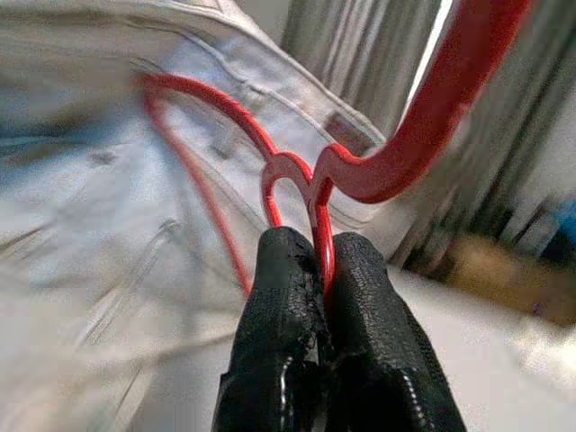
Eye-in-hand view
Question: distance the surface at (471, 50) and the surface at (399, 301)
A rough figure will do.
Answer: Roughly 0.05 meters.

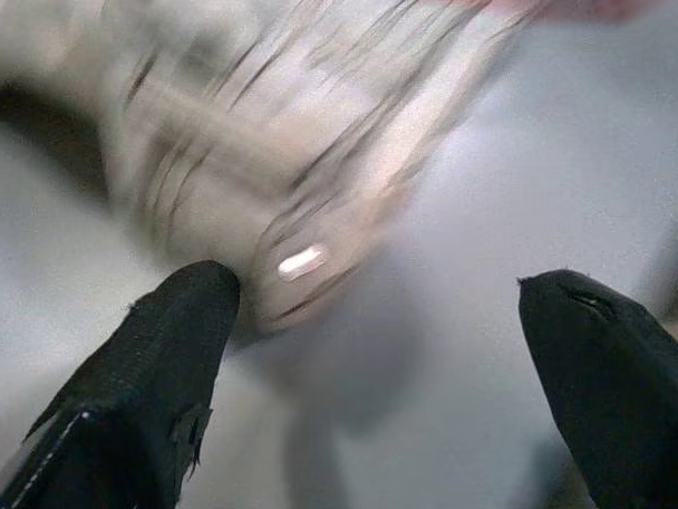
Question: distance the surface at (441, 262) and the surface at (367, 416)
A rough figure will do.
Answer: Roughly 0.06 meters.

